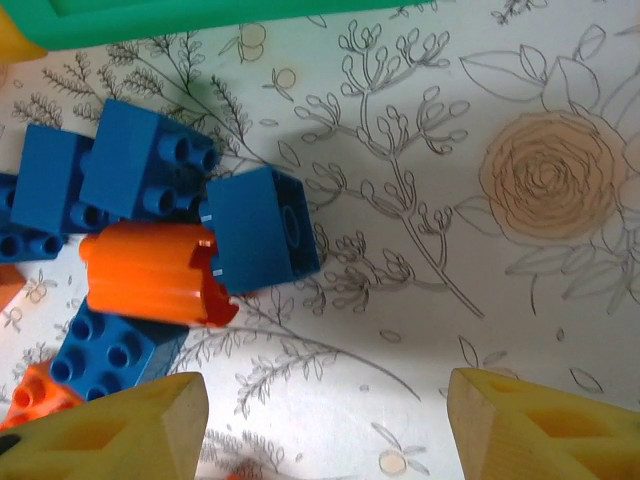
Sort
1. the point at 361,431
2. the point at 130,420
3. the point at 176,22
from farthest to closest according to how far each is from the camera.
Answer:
the point at 361,431
the point at 176,22
the point at 130,420

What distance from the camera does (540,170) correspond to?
116 mm

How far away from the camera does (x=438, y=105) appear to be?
122 mm

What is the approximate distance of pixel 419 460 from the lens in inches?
4.90

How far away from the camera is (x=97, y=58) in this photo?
15.0cm

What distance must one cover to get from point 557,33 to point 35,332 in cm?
21.6

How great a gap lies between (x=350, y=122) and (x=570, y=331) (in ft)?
0.305

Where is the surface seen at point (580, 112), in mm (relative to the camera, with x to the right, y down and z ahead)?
(76, -37, 113)

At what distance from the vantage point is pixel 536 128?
11.6 cm

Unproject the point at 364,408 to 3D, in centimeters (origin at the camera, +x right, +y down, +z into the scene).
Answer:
(1.4, 5.6, 12.8)

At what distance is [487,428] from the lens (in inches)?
2.92

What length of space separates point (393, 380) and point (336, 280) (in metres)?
0.037

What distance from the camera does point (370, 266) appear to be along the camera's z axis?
0.127 m

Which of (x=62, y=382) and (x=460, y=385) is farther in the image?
(x=62, y=382)

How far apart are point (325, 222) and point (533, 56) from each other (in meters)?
0.081

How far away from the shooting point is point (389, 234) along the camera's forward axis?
126mm

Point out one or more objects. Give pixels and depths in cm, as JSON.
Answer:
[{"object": "blue brick", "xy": [255, 241], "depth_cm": 10.3}, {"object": "tabletop", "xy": [560, 120], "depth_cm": 11.5}]

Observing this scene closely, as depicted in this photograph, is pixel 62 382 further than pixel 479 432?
Yes
